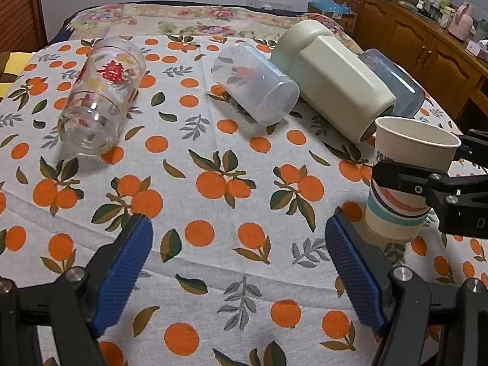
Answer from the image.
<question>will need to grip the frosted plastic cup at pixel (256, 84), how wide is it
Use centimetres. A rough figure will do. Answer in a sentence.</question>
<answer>The estimated width of the frosted plastic cup at pixel (256, 84) is 5 cm.</answer>
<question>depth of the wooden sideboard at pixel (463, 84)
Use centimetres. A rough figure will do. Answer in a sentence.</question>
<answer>Relative to the camera, the wooden sideboard at pixel (463, 84) sits at a depth of 107 cm.</answer>
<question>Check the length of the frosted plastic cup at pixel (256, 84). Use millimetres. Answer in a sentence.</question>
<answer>Measured along its longest side, the frosted plastic cup at pixel (256, 84) is about 93 mm.</answer>
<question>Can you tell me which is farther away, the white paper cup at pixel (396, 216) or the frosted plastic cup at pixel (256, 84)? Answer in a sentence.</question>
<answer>Of the white paper cup at pixel (396, 216) and the frosted plastic cup at pixel (256, 84), the one farther from the camera is the frosted plastic cup.</answer>
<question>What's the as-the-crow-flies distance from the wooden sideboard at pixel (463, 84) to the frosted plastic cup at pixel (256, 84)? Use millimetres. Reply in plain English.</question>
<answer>Straight-line distance, the wooden sideboard at pixel (463, 84) to the frosted plastic cup at pixel (256, 84): 1437 mm.</answer>
